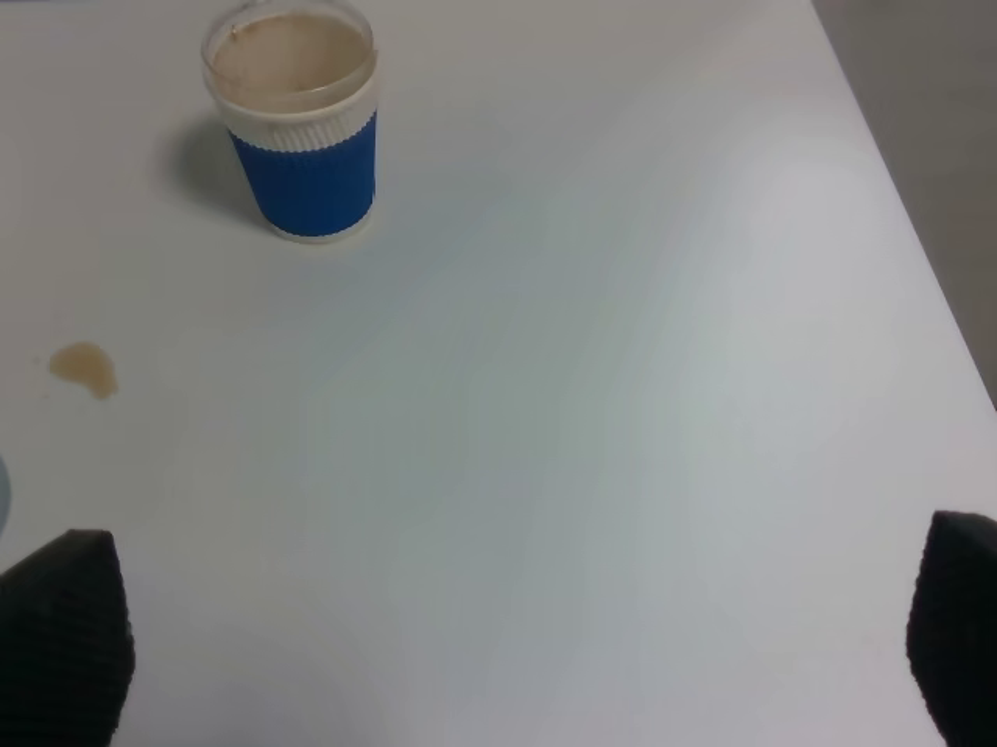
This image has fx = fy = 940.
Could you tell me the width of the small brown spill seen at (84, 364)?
1.8cm

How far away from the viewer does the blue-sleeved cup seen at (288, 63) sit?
43.7cm

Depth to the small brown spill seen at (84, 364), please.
41.2cm

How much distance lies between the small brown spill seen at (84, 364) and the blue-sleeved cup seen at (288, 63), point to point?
16.5cm

